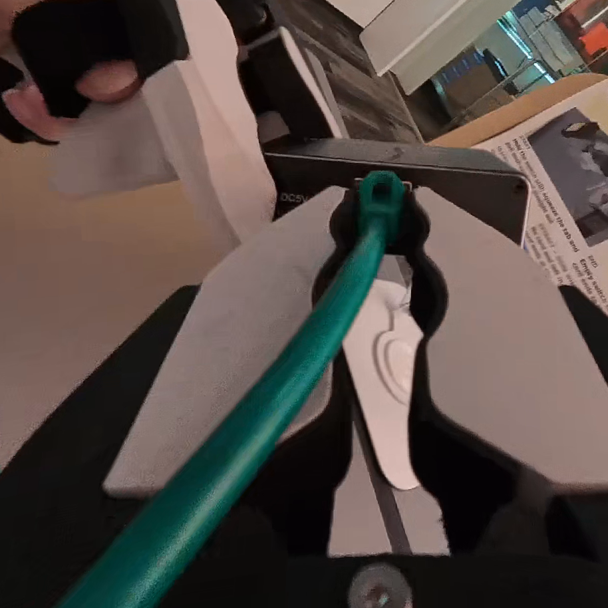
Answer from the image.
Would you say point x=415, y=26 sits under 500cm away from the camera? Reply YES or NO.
YES.
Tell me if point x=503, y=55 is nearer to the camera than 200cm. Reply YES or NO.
NO.
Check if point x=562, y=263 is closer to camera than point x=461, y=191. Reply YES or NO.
NO.
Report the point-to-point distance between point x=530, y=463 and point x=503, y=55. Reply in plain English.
The distance separating point x=530, y=463 and point x=503, y=55 is roughly 434.4cm.
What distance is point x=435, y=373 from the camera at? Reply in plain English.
Point x=435, y=373 appears at a camera distance of 7.9cm.
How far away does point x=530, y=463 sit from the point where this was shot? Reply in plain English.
In camera coordinates, point x=530, y=463 has a depth of 6.6cm.
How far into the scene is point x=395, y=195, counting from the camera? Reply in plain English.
Point x=395, y=195 is at a depth of 12.4cm.
